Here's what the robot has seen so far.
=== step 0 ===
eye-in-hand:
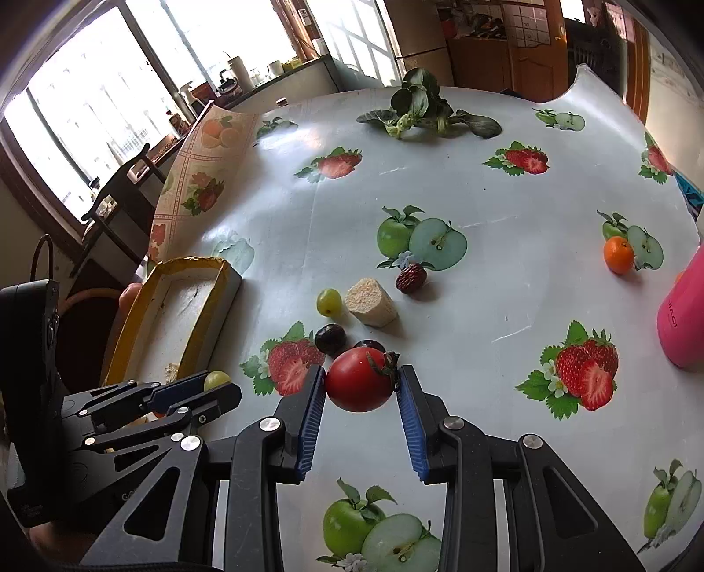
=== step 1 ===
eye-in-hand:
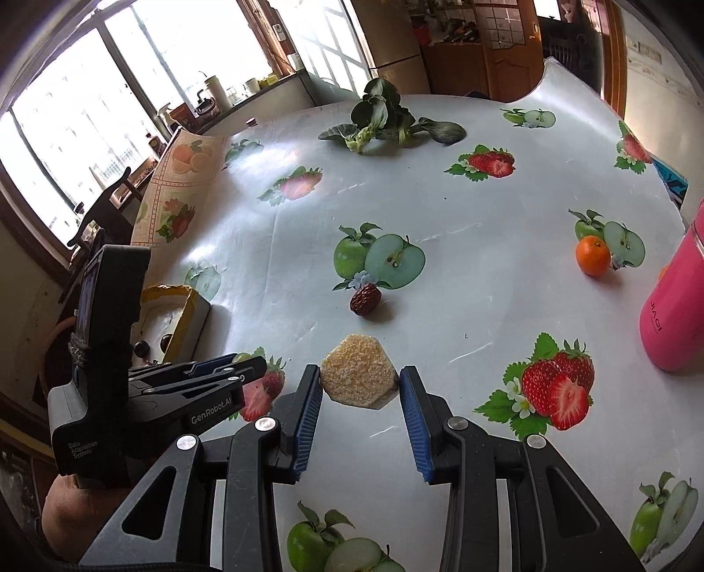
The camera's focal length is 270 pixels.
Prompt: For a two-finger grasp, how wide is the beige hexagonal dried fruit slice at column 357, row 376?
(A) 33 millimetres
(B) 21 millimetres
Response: A

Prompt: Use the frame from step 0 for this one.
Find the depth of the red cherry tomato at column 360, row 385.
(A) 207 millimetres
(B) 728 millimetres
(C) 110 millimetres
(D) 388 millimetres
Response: C

